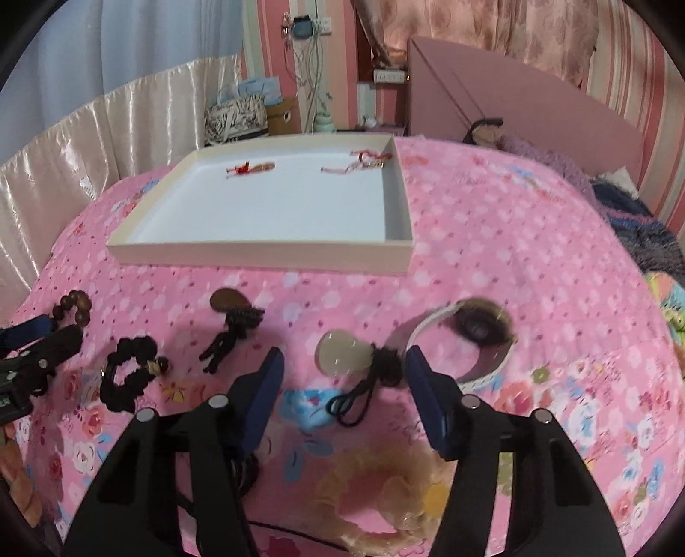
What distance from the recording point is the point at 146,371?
0.15 metres

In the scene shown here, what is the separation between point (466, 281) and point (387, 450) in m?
0.15

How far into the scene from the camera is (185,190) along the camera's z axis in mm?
332

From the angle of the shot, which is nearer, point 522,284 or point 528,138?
point 522,284

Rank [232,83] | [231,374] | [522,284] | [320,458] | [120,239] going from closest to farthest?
[320,458] → [231,374] → [522,284] → [120,239] → [232,83]

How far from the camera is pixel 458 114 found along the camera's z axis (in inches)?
40.36

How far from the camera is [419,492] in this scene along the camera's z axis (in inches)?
3.86

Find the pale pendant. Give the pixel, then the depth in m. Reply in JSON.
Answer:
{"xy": [343, 354], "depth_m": 0.172}

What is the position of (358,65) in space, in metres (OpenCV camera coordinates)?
(0.072, -1.068, 0.983)

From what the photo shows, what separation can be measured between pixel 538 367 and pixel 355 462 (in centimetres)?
14.9

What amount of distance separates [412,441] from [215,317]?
0.17 m

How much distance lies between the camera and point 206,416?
0.07 m

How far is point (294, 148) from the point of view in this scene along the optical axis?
0.38 metres

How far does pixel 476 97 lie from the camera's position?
0.95 m

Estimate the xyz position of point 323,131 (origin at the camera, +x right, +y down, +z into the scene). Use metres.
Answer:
(-0.105, -0.762, 1.192)

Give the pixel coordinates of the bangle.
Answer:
(475, 343)

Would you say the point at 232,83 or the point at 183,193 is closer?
the point at 183,193

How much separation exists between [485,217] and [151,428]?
32.5cm

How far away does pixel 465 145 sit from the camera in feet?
1.32
